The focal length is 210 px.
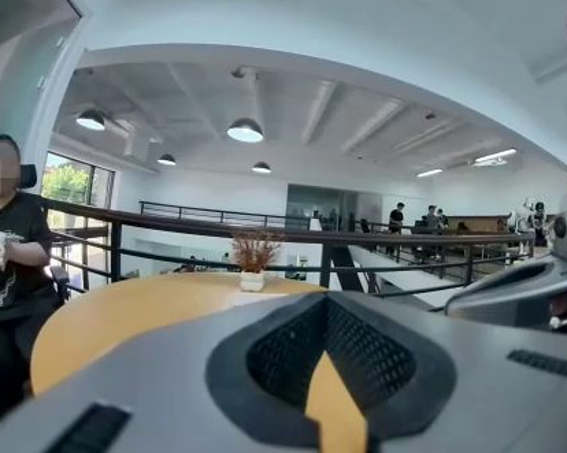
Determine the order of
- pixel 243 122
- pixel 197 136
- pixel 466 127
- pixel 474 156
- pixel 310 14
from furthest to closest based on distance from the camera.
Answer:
pixel 197 136, pixel 474 156, pixel 466 127, pixel 243 122, pixel 310 14

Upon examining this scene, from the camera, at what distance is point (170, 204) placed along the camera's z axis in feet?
17.711

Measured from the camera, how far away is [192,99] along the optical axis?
10.804 feet

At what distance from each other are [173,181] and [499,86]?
21.617ft

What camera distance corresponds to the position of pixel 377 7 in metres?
0.883

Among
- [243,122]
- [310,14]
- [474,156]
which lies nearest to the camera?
[310,14]

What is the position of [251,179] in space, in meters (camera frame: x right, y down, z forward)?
(-0.869, -1.212, 5.411)

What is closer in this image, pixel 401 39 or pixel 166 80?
pixel 401 39

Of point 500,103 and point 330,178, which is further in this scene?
point 330,178

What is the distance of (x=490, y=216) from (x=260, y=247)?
229.80 inches

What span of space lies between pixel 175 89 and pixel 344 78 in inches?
134.59

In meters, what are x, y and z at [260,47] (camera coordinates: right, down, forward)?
(-0.168, -0.987, 0.908)

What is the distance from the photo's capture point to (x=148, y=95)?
10.455ft

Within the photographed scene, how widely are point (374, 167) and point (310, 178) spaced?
1955 mm

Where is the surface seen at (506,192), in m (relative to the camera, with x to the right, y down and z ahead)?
(5.260, -0.599, 3.200)

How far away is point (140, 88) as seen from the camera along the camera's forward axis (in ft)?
9.650

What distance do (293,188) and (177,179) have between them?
3154 millimetres

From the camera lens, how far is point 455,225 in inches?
182.41

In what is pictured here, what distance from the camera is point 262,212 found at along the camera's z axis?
216.79 inches

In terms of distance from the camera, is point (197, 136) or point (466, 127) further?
point (197, 136)

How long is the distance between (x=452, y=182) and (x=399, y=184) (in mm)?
1610

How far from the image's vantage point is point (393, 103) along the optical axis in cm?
287.9

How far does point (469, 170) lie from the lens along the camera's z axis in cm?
413.9
